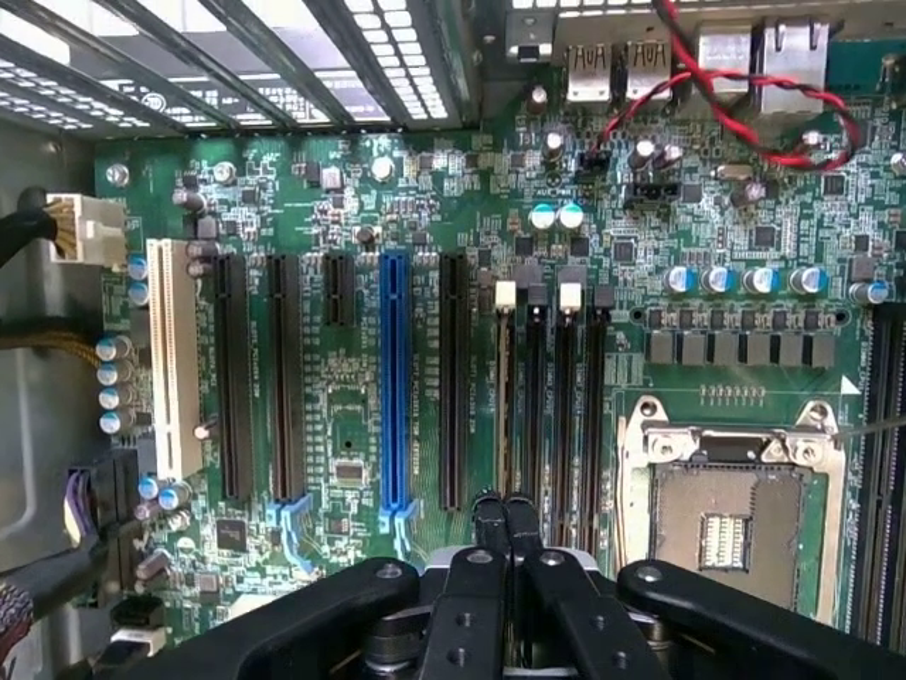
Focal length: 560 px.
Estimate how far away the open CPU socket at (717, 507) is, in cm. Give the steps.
Physical span: about 7.6 cm
Edge pixels: (617, 503), (841, 512)
Apparent span = sqrt((841 - 617)^2 + (512 - 503)^2) = 224 px
Distance = focal length * physical span / apparent span = 560 * 7.6 / 224 = 19.0 cm
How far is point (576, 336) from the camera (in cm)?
19.1
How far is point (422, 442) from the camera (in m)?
0.20
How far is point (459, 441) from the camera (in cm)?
19.9
